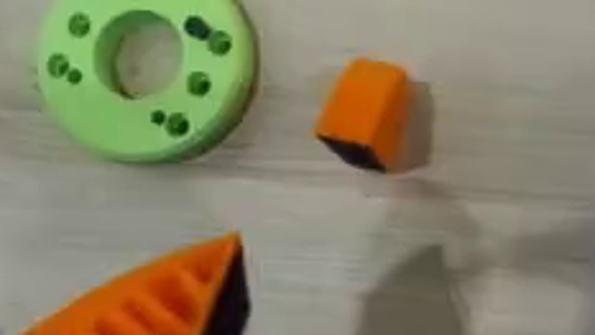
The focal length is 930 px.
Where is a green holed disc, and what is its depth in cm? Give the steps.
Location: (162, 126)
Edges: (37, 58), (254, 58)
Span in pixels = 254 - 37 = 217 px
Physical span ≈ 9.1 cm
Depth = focal length · physical span / span in pixels = 930 · 9.1 / 217 = 39.0 cm
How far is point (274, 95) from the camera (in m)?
0.409
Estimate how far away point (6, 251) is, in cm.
40.8
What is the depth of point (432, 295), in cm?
39.9
